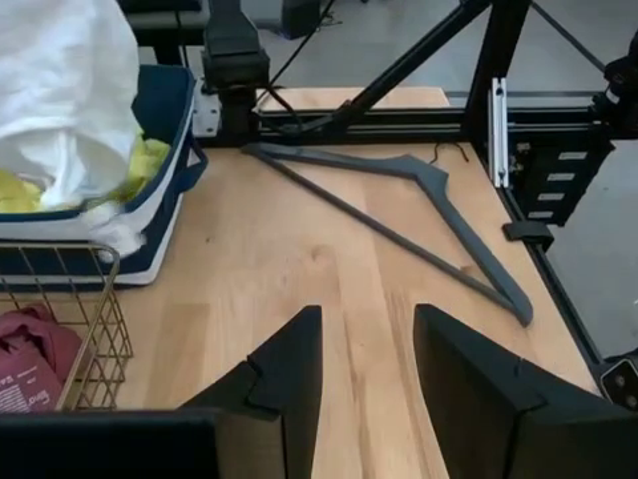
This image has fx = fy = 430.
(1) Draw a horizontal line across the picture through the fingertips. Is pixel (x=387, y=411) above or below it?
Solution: below
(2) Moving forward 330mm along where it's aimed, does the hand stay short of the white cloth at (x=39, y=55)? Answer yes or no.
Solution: no
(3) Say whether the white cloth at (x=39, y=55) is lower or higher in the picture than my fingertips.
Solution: higher
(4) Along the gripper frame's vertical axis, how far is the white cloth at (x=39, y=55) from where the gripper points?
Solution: up: 80mm
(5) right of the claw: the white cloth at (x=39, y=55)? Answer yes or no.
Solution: no
